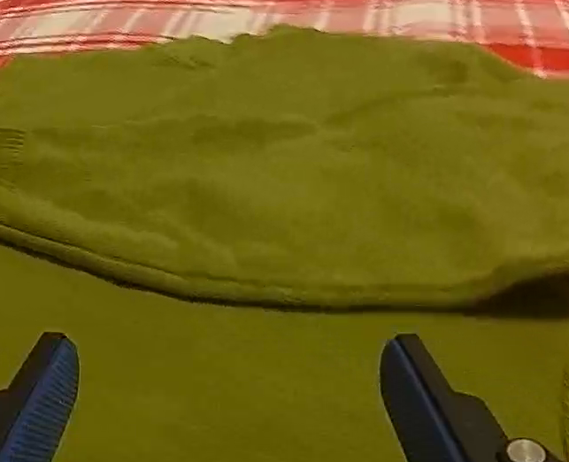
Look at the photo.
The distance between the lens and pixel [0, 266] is 23.2 centimetres.
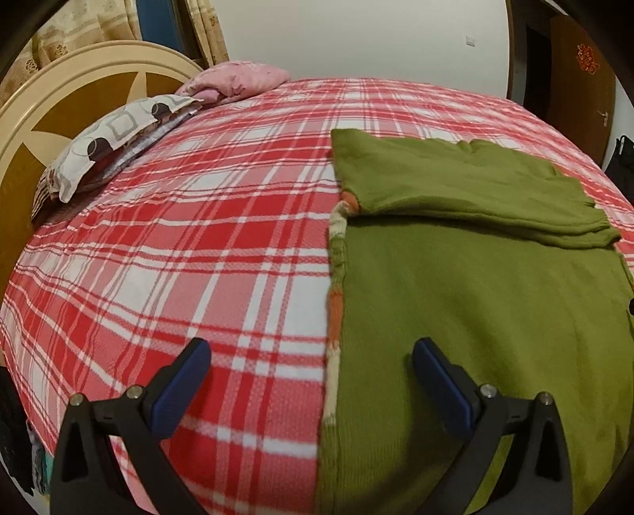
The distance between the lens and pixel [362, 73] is 133.7 centimetres.
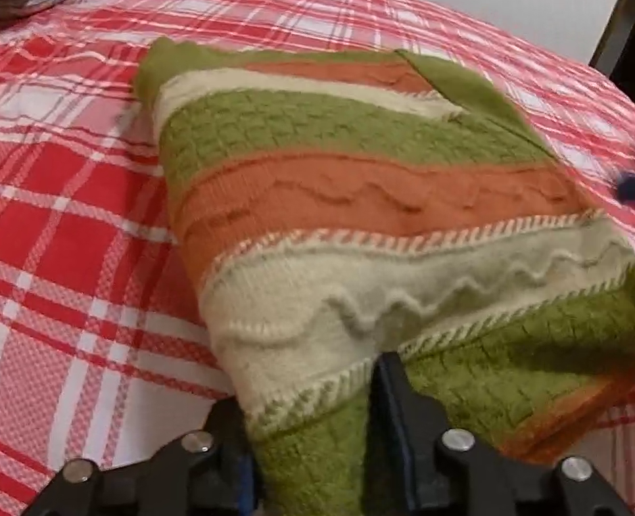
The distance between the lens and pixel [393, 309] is 10.8 centimetres.
